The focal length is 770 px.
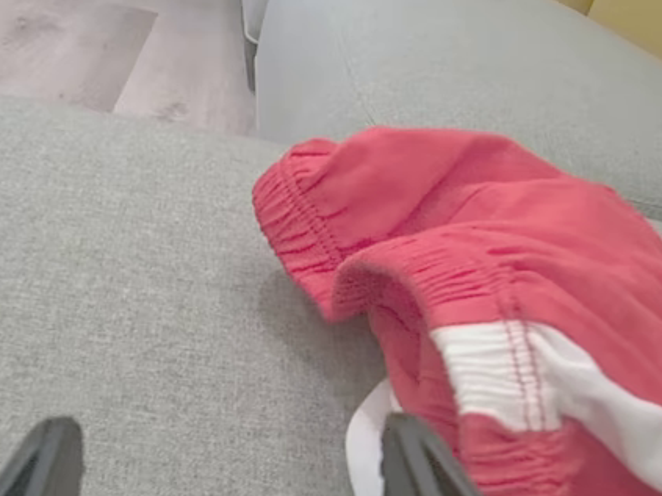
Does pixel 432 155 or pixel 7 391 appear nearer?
pixel 7 391

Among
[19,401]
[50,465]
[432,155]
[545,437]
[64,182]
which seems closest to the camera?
[50,465]

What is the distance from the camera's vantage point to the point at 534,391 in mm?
167

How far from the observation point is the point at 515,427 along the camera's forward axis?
0.535 ft

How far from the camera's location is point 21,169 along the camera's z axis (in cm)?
30.2

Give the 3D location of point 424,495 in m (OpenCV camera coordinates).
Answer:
(0.012, 0.032, 0.097)

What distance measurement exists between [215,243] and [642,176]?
48.5 cm

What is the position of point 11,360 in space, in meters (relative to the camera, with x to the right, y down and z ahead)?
(-0.086, 0.030, 0.196)

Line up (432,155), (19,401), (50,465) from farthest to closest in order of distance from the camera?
(432,155), (19,401), (50,465)

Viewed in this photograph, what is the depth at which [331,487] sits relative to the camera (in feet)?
0.612

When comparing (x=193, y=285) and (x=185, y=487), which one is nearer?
(x=185, y=487)

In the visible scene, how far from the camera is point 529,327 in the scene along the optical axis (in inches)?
6.90

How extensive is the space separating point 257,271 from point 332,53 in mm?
640

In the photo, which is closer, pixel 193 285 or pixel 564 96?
pixel 193 285

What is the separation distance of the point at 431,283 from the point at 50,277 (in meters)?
0.122

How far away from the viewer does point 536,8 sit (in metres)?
1.244

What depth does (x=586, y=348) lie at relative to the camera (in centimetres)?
17.6

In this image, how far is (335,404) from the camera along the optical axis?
21.6 centimetres

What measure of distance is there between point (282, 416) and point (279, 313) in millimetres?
51

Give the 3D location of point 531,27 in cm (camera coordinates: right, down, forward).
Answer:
(24.5, -27.0, 105.1)

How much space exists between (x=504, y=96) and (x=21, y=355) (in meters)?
0.594

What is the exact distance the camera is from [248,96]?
1.779 metres

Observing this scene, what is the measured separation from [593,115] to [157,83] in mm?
1162
